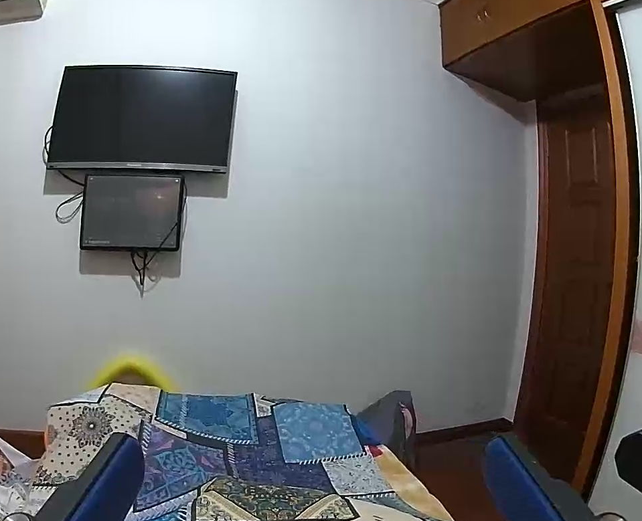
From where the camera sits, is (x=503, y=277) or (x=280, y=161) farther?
(x=503, y=277)

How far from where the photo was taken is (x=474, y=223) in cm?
206.7

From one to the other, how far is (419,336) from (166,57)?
1739 millimetres

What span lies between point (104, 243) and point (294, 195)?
0.788 metres

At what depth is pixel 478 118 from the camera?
2.082m

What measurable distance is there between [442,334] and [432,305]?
171mm

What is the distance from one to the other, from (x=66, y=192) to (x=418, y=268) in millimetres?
1591

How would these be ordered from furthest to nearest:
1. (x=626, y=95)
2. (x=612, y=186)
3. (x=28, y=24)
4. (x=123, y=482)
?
(x=612, y=186) > (x=28, y=24) > (x=626, y=95) > (x=123, y=482)

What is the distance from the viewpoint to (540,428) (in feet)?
6.283

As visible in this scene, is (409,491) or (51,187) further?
(51,187)

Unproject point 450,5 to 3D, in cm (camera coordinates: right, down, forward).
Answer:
(70.2, -144.0, 188.7)

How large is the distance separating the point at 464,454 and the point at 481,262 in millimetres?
1033

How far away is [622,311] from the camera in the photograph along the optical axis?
1012 millimetres

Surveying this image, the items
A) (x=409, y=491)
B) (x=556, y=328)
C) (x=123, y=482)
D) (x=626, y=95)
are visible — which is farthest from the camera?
(x=556, y=328)

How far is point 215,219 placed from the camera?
160.4 cm

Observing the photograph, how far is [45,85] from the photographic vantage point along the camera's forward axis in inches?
52.22

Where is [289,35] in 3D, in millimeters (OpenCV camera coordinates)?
(-138, -1043, 1692)

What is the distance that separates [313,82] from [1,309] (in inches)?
64.51

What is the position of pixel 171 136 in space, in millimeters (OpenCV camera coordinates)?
(-564, -492, 1464)

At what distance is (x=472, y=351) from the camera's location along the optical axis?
2.096 metres

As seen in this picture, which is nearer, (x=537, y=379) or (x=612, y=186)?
(x=612, y=186)

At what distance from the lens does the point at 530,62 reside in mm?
1703

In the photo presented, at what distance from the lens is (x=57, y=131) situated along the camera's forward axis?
1.298 m
